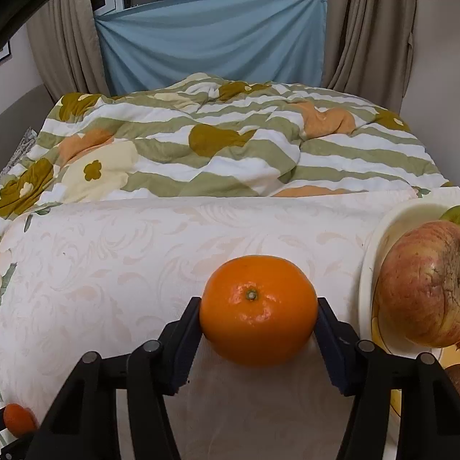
Input: Does the large glossy orange at column 259, row 302 measure wider than 8 cm across?
(A) Yes
(B) No
Output: B
